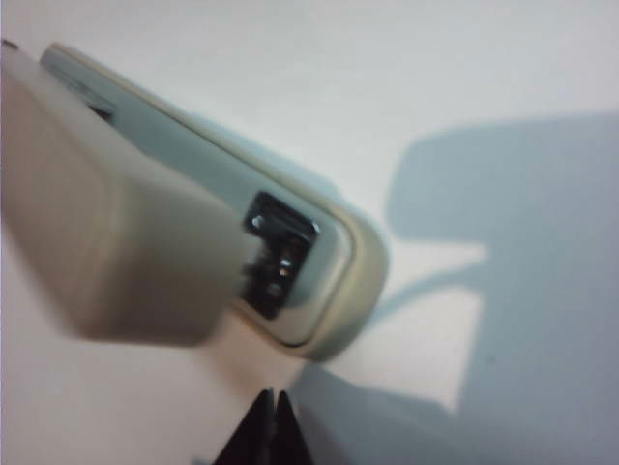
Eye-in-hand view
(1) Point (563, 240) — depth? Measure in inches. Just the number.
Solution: 3.6
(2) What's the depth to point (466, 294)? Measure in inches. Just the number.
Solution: 3.9
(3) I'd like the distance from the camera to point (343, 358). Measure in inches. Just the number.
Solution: 4.4
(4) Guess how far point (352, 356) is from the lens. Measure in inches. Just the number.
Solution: 4.4
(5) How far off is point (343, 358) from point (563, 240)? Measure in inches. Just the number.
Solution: 2.3
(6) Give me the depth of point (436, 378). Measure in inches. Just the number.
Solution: 4.0
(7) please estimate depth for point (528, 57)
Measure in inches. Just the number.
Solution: 3.8
